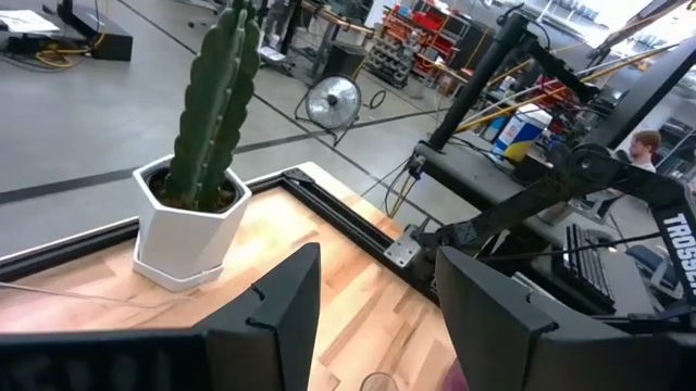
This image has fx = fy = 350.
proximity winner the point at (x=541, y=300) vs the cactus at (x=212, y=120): point at (x=541, y=300)
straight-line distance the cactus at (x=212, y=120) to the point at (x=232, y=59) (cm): 7
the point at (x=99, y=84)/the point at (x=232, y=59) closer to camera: point at (x=232, y=59)
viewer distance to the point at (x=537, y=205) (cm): 53
